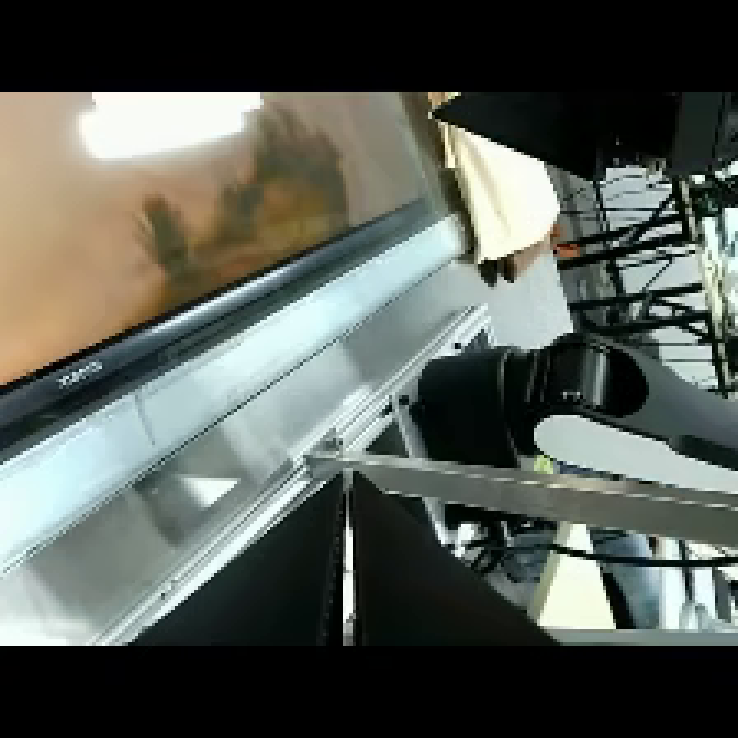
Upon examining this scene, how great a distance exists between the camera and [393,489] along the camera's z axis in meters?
0.43

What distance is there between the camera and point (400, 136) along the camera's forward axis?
0.75 meters

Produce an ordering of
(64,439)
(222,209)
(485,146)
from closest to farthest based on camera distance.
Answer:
(64,439) → (222,209) → (485,146)

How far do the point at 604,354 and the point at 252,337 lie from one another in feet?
0.82

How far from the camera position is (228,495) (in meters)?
0.46

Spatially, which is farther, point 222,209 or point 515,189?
point 515,189

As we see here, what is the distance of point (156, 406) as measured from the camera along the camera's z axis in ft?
1.38

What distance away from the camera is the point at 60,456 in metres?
0.36

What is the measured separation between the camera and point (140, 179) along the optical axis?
45.2 cm

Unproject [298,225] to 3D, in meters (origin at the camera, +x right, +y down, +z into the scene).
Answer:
(-0.034, -0.115, 0.582)

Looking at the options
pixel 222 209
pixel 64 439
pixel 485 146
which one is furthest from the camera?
pixel 485 146

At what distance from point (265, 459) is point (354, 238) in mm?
239

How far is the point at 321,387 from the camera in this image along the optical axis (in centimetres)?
55.2

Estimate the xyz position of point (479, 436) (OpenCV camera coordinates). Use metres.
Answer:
(0.103, 0.042, 0.601)

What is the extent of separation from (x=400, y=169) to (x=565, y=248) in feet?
6.51

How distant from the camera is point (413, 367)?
0.64 m

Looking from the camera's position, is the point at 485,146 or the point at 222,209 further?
the point at 485,146

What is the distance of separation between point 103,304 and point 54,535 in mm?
125

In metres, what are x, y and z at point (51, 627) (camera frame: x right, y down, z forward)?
(-0.130, 0.110, 0.352)

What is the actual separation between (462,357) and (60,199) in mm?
341

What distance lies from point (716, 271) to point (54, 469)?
2382 mm

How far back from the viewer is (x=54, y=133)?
0.41 meters

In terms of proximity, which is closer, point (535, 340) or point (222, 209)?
point (222, 209)
